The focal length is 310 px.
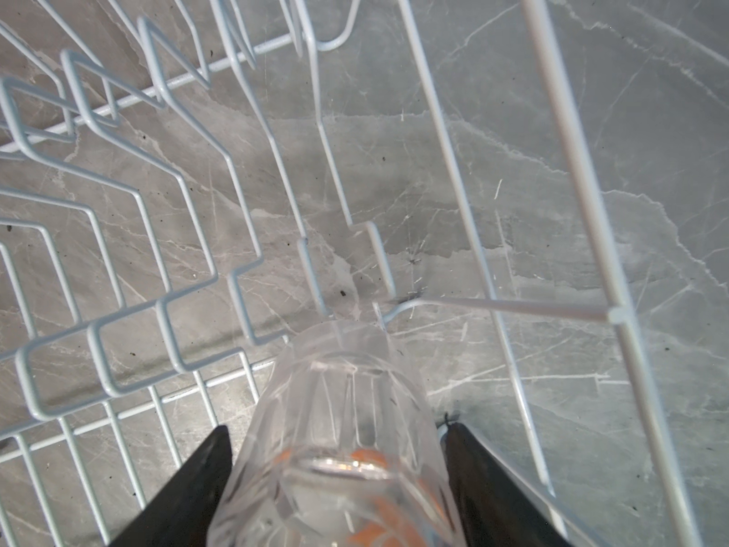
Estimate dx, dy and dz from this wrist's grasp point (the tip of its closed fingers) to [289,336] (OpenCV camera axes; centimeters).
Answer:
(-3.7, -1.2, 9.0)

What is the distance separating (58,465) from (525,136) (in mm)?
343

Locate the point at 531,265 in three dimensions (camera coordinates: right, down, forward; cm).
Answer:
(10.1, -0.5, 19.7)

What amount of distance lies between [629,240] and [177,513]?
25.3 cm

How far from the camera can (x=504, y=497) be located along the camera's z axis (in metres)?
0.068

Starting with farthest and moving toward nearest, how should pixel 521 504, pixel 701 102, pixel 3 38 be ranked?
pixel 701 102, pixel 3 38, pixel 521 504

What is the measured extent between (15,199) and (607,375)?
1.233ft

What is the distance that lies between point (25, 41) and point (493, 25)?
11.01 inches

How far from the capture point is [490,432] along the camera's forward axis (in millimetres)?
201

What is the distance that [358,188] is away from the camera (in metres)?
0.184

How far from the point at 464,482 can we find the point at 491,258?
137 mm

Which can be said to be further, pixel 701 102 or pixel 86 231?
pixel 701 102

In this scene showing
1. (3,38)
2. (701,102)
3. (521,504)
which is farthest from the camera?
(701,102)

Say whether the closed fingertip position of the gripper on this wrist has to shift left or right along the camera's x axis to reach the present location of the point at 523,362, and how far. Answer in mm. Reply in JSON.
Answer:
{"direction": "right", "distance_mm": 106}

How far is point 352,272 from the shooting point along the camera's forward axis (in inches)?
7.35

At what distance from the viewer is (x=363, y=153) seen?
0.602 feet

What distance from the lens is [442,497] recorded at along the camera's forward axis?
80mm

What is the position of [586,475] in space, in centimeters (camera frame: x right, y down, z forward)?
(13.8, 11.8, 20.8)

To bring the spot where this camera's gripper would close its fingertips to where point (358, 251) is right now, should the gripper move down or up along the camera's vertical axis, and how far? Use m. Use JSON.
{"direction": "up", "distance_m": 0.061}

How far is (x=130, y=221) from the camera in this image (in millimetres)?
173

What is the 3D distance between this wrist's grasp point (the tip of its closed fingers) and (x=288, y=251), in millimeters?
113

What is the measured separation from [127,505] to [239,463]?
0.564ft

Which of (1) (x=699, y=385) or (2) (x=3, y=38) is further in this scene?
(1) (x=699, y=385)

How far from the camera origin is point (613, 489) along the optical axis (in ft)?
0.689

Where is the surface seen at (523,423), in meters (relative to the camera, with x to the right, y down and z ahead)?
(0.097, 0.087, 0.202)

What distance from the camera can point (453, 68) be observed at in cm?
18.6

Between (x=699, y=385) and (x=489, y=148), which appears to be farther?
(x=699, y=385)
